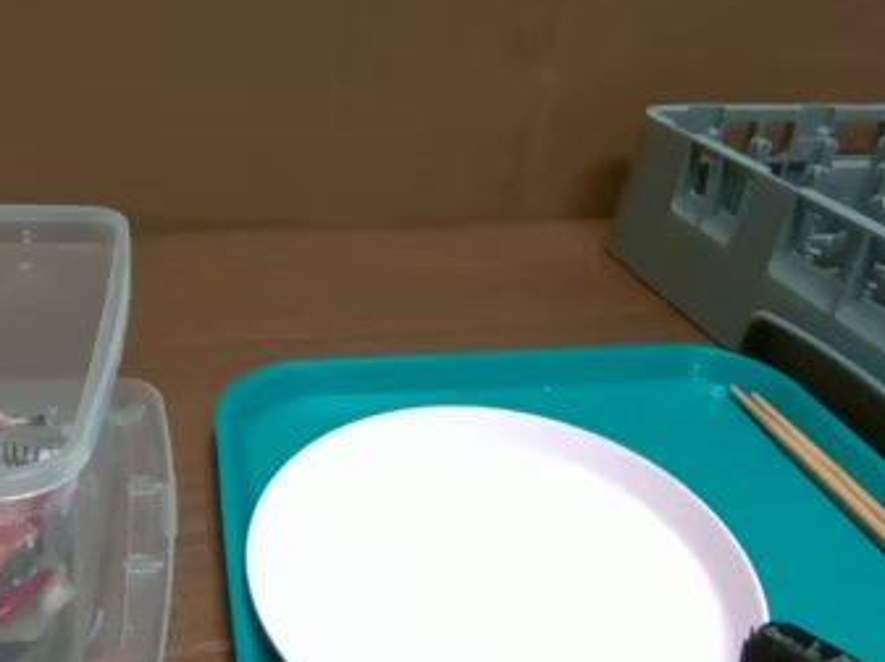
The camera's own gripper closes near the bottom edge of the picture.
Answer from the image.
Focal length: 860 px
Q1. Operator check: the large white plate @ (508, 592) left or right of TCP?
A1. Right!

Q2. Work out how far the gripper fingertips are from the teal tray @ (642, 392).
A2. The fingertips are 39.4 centimetres from the teal tray @ (642, 392).

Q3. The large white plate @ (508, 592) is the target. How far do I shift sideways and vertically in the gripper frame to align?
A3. The sideways and vertical offset from the gripper's axis to the large white plate @ (508, 592) is 6.5 centimetres right and 14.9 centimetres down.

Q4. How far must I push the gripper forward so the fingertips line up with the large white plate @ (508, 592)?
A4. 17.8 centimetres ahead.

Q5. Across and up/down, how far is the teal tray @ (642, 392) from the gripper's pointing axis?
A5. Aligning the claw with the teal tray @ (642, 392) in the gripper's own frame takes 16.3 centimetres right and 14.5 centimetres down.

